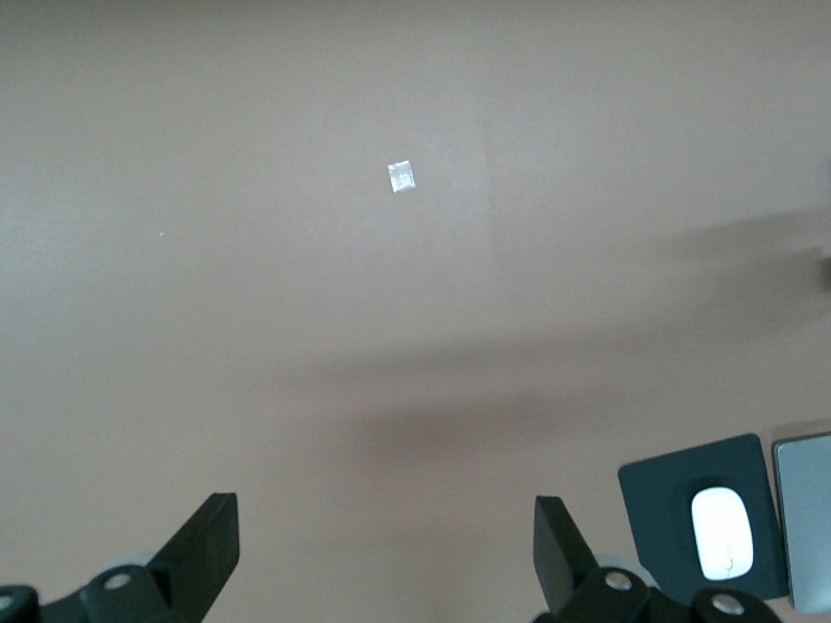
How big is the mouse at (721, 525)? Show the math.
Physical size ≈ 10.9 cm
Edge pixels: (714, 486), (731, 577)
Size in the image = √((731 - 714)² + (577 - 486)²) = 93 px
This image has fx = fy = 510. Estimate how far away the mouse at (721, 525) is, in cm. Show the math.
Distance from the camera = focal length · physical size / size in the image = 510 · 10.9 / 93 = 59.8 cm
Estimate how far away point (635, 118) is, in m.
0.522
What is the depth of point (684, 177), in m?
0.528
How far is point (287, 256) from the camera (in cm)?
56.3
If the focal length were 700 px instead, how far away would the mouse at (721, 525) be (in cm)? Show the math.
Distance from the camera = focal length · physical size / size in the image = 700 · 10.9 / 93 = 82.0 cm
